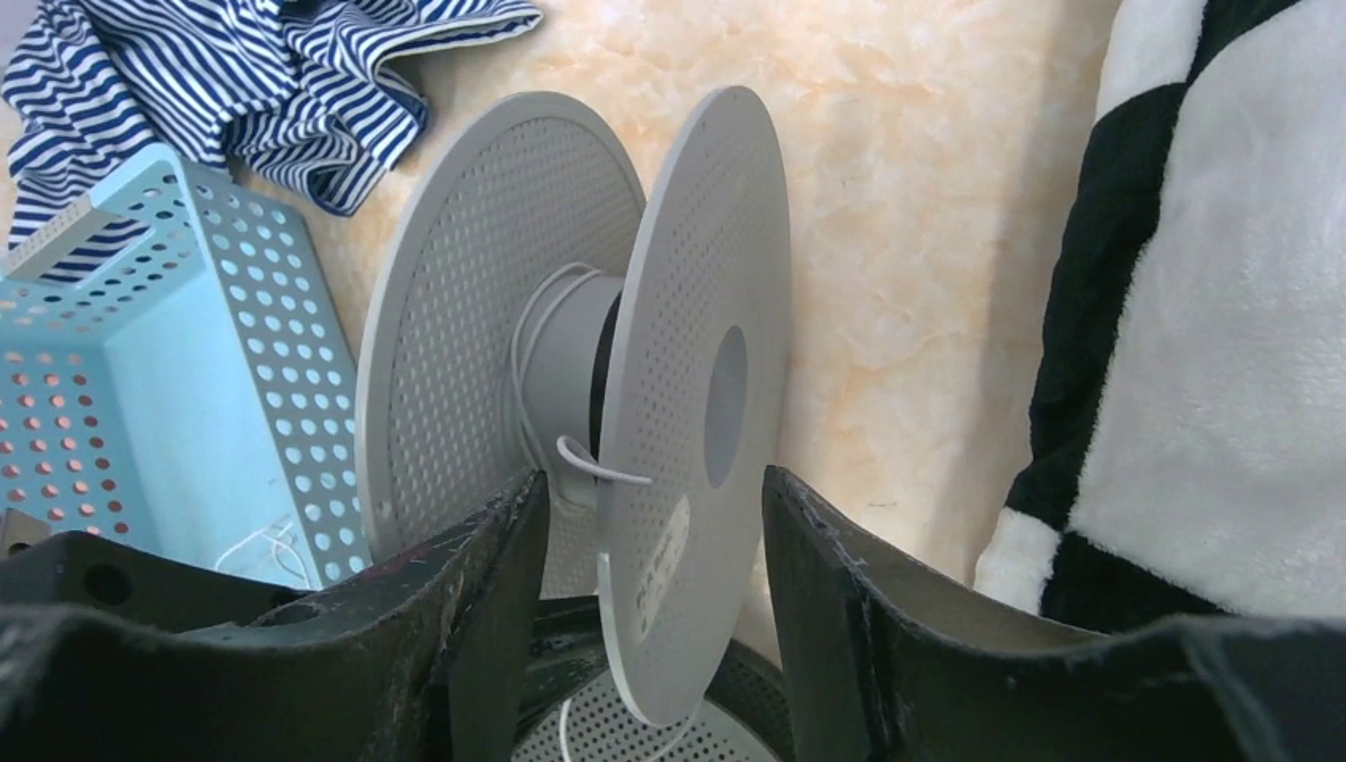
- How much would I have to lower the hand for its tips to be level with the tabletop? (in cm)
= 18.6
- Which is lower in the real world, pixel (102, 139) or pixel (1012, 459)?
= pixel (1012, 459)
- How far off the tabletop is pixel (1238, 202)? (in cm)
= 12.0
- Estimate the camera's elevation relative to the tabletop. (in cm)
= 32.7
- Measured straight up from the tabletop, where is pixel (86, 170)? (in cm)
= 3.3
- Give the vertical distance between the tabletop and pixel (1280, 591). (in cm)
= 15.1
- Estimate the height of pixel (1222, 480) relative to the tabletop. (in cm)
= 13.4
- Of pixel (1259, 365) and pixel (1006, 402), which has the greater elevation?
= pixel (1259, 365)
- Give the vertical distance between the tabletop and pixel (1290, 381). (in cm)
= 14.5
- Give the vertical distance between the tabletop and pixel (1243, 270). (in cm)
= 12.8
